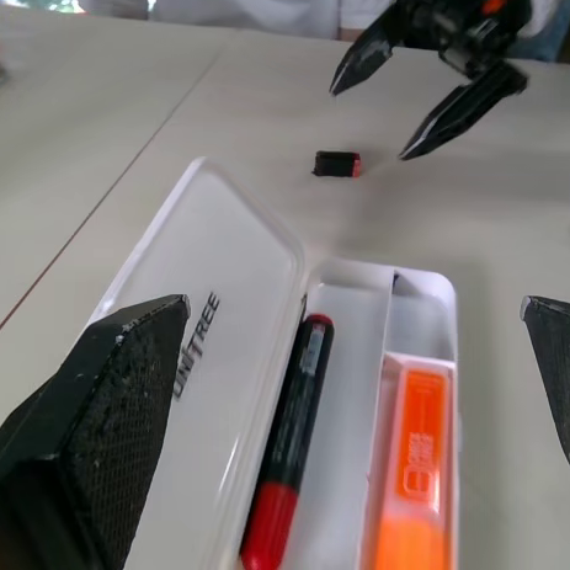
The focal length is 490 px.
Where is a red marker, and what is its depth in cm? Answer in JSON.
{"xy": [276, 499], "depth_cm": 19.9}
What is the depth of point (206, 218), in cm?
23.6
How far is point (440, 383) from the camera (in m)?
0.24
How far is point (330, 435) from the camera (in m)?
0.23
